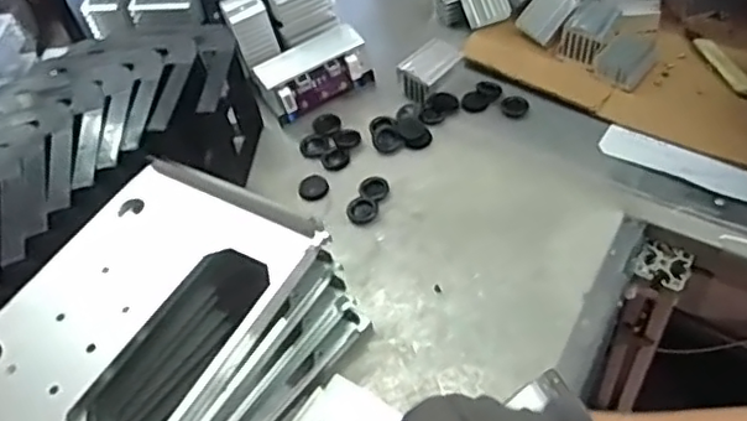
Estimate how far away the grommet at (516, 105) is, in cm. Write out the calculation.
Opposite edges: (500, 107), (529, 107)
Actual size: about 2.8 cm
Size in the image = 529 - 500 = 29 px
Focal length: about 710 px
Distance from the camera = focal length * actual size / size in the image = 710 * 2.8 / 29 = 68.6 cm
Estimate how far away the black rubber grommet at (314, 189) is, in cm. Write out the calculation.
Opposite edges: (298, 188), (329, 188)
Actual size: about 2.8 cm
Size in the image = 329 - 298 = 31 px
Distance from the camera = focal length * actual size / size in the image = 710 * 2.8 / 31 = 64.1 cm
